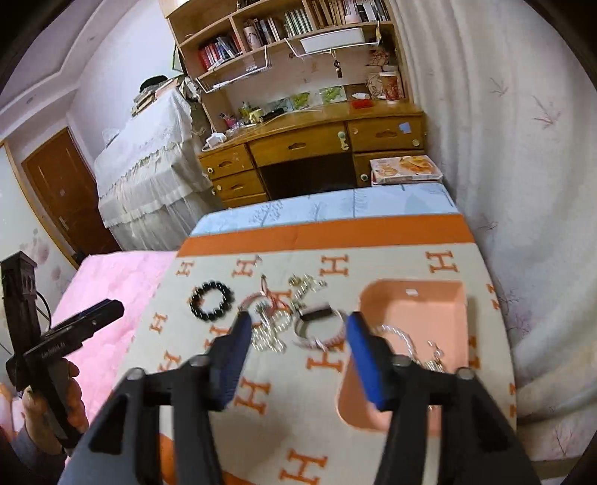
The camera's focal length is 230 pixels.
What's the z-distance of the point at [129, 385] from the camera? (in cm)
5.5 cm
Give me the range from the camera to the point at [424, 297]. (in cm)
26.3 cm
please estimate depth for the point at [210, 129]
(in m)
1.254 m
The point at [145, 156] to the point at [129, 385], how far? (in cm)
169.1 cm
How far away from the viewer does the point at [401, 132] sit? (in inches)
31.6 in
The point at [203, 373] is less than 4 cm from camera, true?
no
